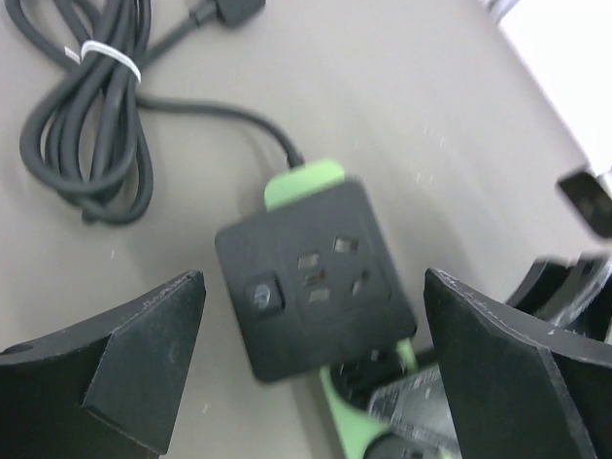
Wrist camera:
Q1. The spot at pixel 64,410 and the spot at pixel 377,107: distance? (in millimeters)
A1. Close to 284 mm.

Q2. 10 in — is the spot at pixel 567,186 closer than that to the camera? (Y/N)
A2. Y

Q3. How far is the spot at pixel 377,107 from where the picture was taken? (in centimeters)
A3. Close to 30.0 cm.

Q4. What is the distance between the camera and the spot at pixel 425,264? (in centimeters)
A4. Maybe 26.1 cm.

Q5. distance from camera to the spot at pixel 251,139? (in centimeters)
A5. Roughly 24.3 cm.

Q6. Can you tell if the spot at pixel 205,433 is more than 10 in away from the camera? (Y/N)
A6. N

